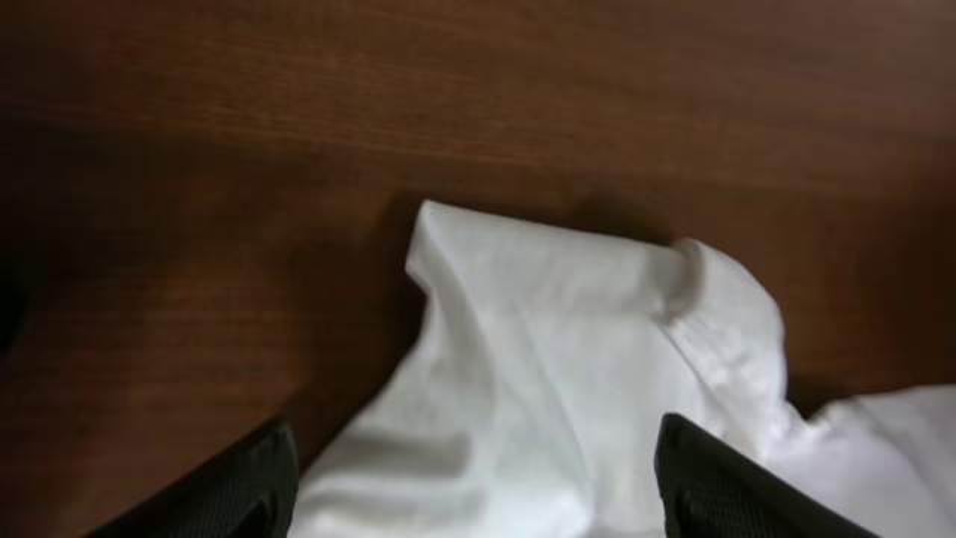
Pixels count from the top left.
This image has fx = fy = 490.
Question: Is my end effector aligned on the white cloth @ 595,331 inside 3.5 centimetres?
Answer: no

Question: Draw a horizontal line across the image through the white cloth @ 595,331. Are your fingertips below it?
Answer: yes

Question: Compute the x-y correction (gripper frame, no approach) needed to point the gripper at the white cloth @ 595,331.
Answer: 40 millimetres right; 21 millimetres down

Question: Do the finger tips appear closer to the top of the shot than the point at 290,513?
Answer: yes

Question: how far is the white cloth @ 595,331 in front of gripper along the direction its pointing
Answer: approximately 71 millimetres

